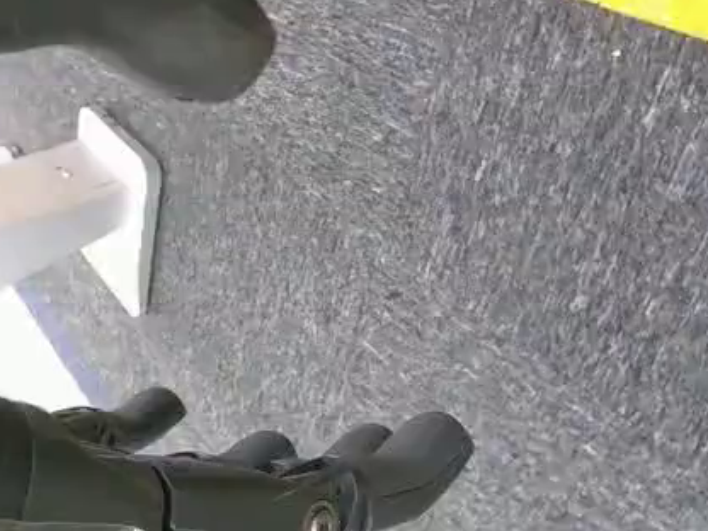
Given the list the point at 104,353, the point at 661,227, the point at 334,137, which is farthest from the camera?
the point at 104,353

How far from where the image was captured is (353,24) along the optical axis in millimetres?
710

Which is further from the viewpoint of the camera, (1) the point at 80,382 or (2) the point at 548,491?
(1) the point at 80,382

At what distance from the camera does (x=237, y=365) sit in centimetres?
98.1

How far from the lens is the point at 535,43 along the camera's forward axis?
0.58m

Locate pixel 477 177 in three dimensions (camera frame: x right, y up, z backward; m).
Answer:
(0.102, 0.074, -0.641)

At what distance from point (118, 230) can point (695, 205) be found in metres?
0.86

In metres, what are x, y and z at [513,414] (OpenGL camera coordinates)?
(0.136, -0.130, -0.669)

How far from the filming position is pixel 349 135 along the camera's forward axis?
2.436 ft

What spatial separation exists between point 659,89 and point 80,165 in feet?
2.90

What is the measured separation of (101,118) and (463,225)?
27.89 inches

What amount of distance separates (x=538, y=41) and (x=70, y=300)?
1046 millimetres

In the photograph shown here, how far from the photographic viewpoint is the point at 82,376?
1.38m

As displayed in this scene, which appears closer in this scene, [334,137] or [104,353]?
[334,137]

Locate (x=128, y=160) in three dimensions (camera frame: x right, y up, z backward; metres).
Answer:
(-0.343, 0.159, -1.083)

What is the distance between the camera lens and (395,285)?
2.432 ft

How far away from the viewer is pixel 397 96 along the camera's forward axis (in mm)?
688

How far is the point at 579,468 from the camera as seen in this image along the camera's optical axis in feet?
2.08

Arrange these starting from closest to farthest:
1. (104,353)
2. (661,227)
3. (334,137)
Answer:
(661,227) < (334,137) < (104,353)

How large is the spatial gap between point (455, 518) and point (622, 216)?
0.36 m

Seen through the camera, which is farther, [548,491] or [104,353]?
[104,353]

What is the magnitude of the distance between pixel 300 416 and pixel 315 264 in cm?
20.5

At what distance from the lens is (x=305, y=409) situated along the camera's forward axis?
89.4cm
